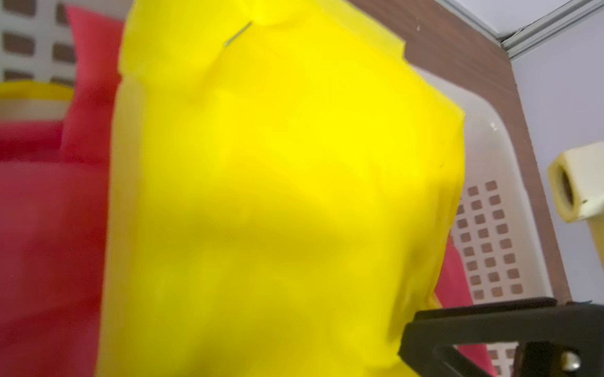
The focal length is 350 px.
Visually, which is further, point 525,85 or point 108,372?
point 525,85

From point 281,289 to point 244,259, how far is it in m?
0.018

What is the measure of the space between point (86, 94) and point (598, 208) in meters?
0.203

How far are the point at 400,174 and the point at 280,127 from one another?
6.1 centimetres

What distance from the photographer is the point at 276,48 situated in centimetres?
13.1

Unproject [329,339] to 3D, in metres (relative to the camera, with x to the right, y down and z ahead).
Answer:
(0.012, 0.055, 0.136)

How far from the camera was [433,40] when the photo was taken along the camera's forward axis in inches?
17.35

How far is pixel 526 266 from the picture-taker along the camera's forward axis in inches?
8.76

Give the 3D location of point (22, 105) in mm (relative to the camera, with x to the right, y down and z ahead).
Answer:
(-88, -25, 134)

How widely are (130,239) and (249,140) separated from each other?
1.74 inches

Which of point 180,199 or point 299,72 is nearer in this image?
point 180,199

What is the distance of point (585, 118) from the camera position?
50.7cm

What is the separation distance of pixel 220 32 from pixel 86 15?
0.152ft

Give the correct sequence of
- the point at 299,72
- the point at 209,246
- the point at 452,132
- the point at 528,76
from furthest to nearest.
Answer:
the point at 528,76, the point at 452,132, the point at 299,72, the point at 209,246

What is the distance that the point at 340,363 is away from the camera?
0.137 metres

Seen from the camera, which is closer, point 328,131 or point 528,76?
point 328,131

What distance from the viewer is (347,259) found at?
0.466 feet

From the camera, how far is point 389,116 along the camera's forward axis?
0.509ft

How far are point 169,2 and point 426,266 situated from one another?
5.80 inches

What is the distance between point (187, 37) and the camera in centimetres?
10.8

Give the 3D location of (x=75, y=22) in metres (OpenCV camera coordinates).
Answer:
(-0.071, -0.051, 0.131)

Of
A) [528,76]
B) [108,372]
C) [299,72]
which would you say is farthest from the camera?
[528,76]

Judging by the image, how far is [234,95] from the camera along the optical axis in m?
0.120
